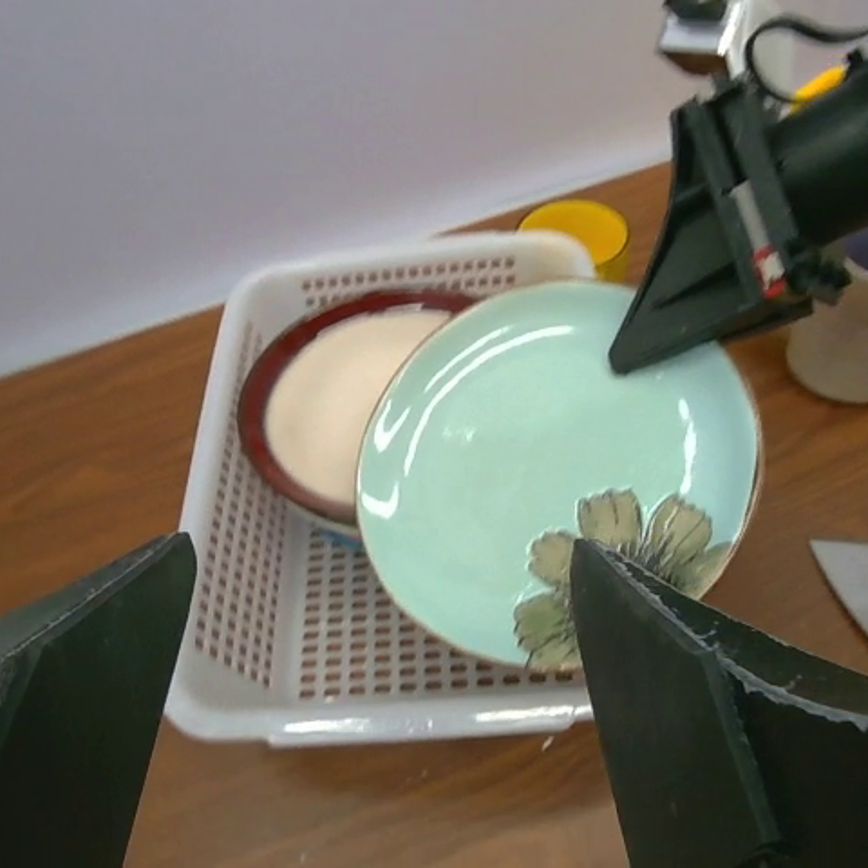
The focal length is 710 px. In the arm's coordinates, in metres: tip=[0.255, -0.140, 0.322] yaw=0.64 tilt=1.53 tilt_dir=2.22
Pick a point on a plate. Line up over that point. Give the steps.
Plate: at (509, 447)
Where the gripper would land: (474, 833)
Gap right in the image ~ 0.035 m
Gap up in the image ~ 0.154 m
Image right, in the arm's axes = (cos(yaw), sin(yaw)) = (cos(0.64), sin(0.64)) = (0.802, 0.597)
Image up, in the arm's axes = (-sin(yaw), cos(yaw)) = (-0.597, 0.802)
Move = gap right * image right + gap up * image up = 0.035 * (0.802, 0.597) + 0.154 * (-0.597, 0.802) = (-0.064, 0.144) m
New position = tip + move = (0.255, -0.140) + (-0.064, 0.144) = (0.191, 0.004) m
Distance to move = sqrt((-0.064)**2 + 0.144**2) = 0.158 m
Lined up before moving (within 0.02 m)? 0.158 >= 0.02, so no
